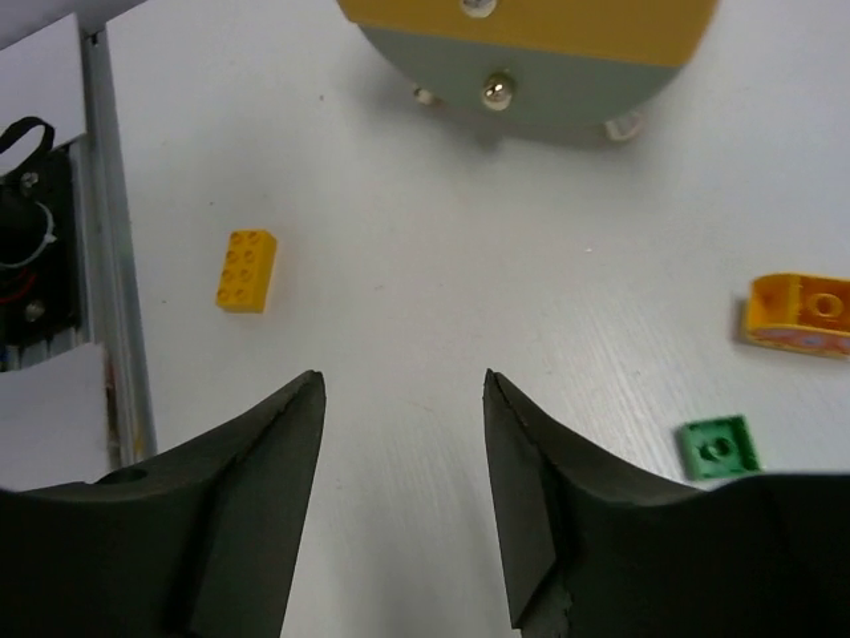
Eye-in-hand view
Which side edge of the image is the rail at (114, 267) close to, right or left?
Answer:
left
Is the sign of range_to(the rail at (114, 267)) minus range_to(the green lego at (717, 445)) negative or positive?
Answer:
positive
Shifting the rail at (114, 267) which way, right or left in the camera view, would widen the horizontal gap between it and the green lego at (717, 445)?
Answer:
left
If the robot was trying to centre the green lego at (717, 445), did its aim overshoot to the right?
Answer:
no
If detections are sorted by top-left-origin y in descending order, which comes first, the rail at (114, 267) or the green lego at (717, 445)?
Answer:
the green lego
